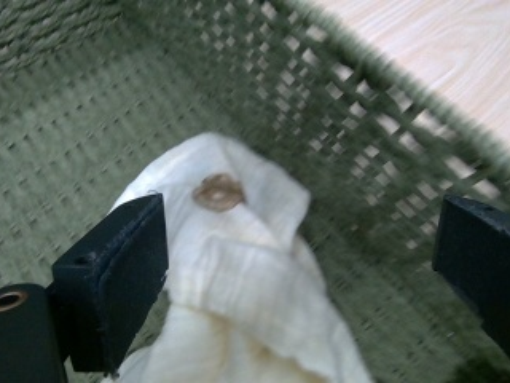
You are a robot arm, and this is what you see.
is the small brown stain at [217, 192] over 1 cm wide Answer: yes
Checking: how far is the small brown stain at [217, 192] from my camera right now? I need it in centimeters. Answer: That's 19.6 cm.
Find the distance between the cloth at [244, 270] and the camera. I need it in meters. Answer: Its depth is about 0.166 m.
